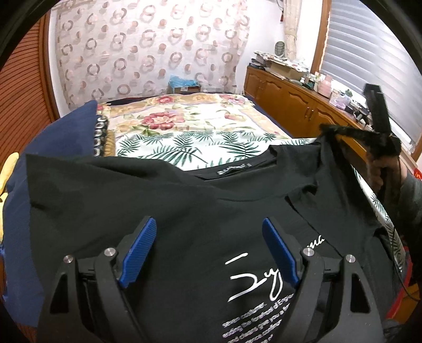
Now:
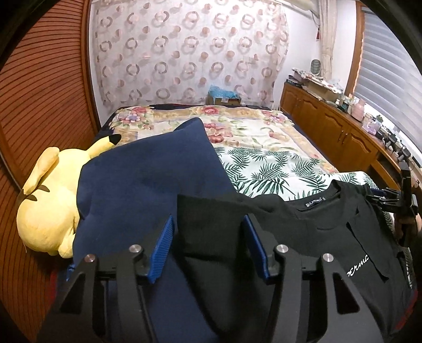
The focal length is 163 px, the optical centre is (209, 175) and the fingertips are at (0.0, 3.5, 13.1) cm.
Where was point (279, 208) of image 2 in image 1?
[162, 175]
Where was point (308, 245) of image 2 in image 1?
[196, 221]
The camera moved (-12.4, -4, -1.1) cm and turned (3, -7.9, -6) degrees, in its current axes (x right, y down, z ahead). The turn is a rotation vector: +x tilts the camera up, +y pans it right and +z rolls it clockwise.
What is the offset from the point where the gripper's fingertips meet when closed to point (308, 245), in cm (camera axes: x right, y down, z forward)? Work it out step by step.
Same point in image 1: (196, 221)
Lens distortion: too large to triangulate
Depth ~ 16.7 cm
Right of the camera ~ 12.8 cm
Down from the camera ~ 9.1 cm
Offset = (right, down, depth) - fingertips = (12.8, 9.1, 16.7) - (0.0, 3.5, 13.1) = (12.8, 5.6, 3.6) cm
Between the fingers? no
